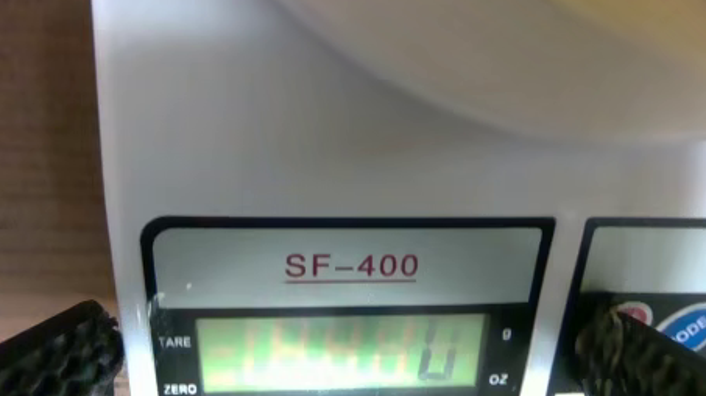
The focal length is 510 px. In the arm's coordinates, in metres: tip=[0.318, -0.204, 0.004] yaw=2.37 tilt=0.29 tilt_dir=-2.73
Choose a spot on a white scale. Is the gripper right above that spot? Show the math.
White scale: pixel (348, 231)
Going straight down, the gripper lands at: (353, 340)
Error right in the image ≈ -0.002 m
Error up in the image ≈ 0.023 m
Image right, in the arm's axes = (cos(yaw), sin(yaw)) = (cos(2.37), sin(2.37)) = (-0.717, 0.697)
Image up, in the arm's axes = (-sin(yaw), cos(yaw)) = (-0.697, -0.717)
Move = error right · image right + error up · image up = -0.002 · (-0.717, 0.697) + 0.023 · (-0.697, -0.717) = (-0.015, -0.018) m
Goal = tip + move = (0.318, -0.204) + (-0.015, -0.018) = (0.303, -0.222) m
Length of the move = √((-0.015)² + (-0.018)²) = 0.023 m
Lined up (within 0.02 m)? 0.023 ≥ 0.02, so no
